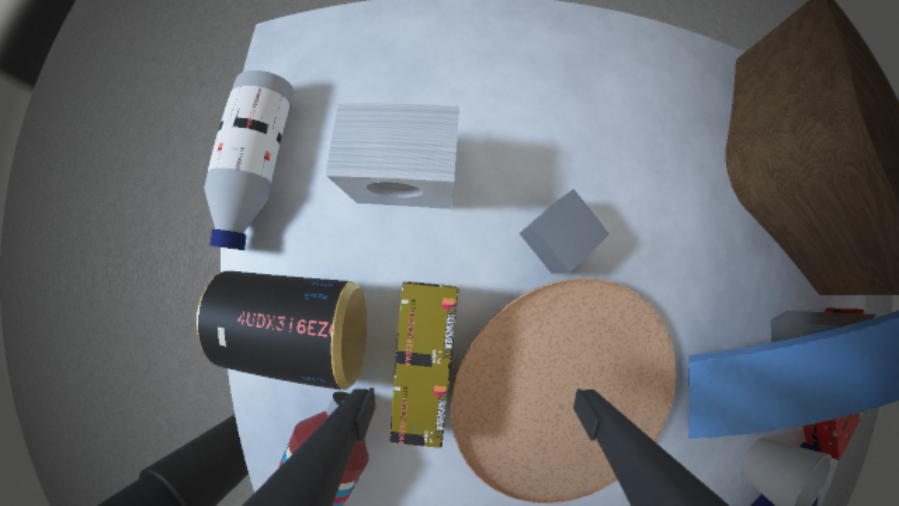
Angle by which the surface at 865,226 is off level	90°
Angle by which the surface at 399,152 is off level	0°
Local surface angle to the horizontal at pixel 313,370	29°
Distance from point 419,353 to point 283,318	3.4 inches
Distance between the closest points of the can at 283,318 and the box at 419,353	1.1 inches
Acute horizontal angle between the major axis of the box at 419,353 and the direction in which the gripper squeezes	86°
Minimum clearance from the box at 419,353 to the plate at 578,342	0.2 inches
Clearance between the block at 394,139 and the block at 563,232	2.2 inches
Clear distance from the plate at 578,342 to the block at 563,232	0.2 inches
